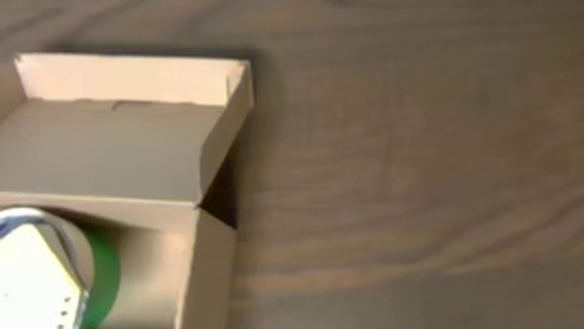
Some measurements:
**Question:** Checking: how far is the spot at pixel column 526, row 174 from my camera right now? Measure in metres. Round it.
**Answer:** ~0.51 meters

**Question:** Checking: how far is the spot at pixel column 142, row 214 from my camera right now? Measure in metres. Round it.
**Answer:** ~0.49 meters

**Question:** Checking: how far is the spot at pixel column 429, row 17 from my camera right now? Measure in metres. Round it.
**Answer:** ~0.57 meters

